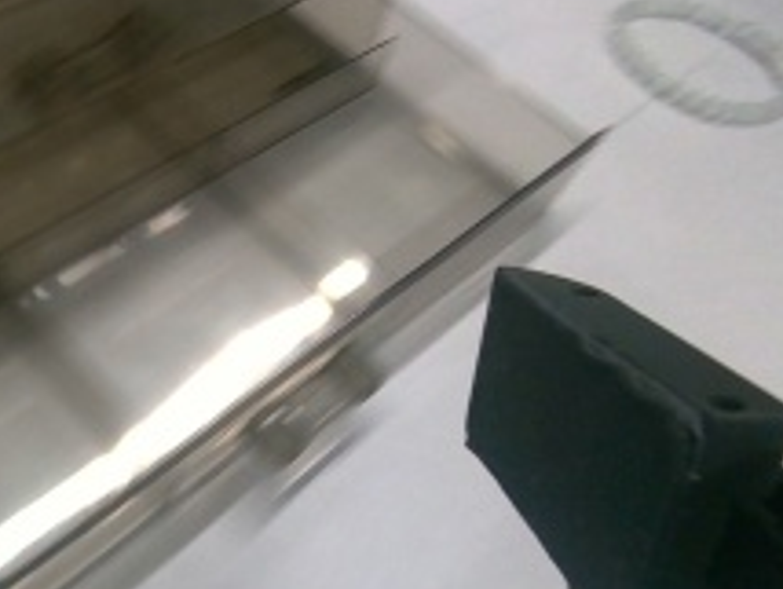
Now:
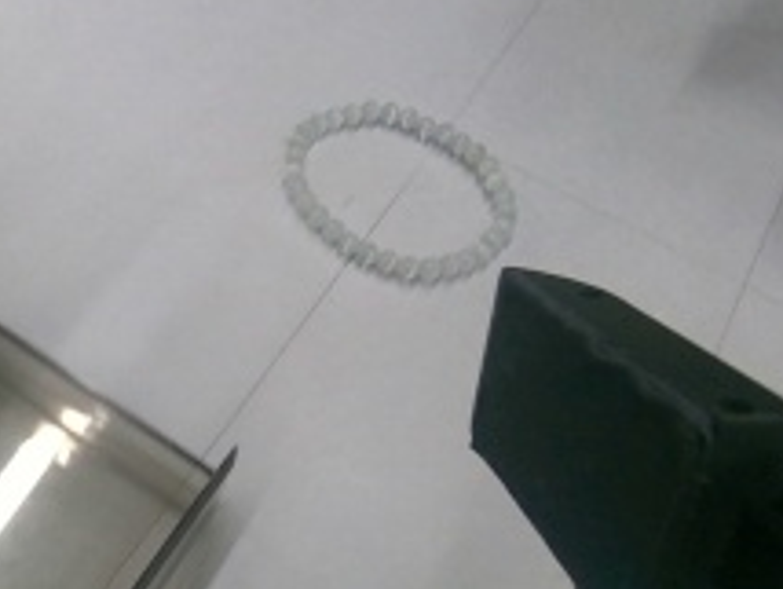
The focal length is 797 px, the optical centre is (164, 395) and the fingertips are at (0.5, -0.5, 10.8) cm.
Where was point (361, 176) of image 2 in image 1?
[671, 46]
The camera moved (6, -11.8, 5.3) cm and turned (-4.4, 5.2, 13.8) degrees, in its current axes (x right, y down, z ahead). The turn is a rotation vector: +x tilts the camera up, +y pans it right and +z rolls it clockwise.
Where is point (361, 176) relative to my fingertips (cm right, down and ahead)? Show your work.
Match in image 1: (671, 46)
Lens distortion: small
With the camera's turn undone = (671, 46) rotated by (4.4, -5.2, -13.8) degrees = (492, -114)
Shift in y = -114 − 176 = -290 px
Pixels from centre = -114 − 395 = -509 px
Depth = (focal length × move down − pixels from centre × move ahead) / shift = (797 × (-11.8) − (-509) × 5.3) / (-290) = (-9404.6 − (-2697.7)) / (-290) = -6706.9 / (-290) = 23.1 cm
Right of the camera = (x − centre x) × depth / focal length = (361 − 164) × 23.1 / 797 = 5.7 cm
Down from the camera = (y − centre y) × depth / focal length = (176 − 395) × 23.1 / 797 = -6.3 cm
Offset = (right, down, depth) − fingertips = (5.7, -6.3, 23.1) − (0.5, -0.5, 10.8) = (5.2, -5.8, 12.3) cm
Would closing now pinch that exact spot? no
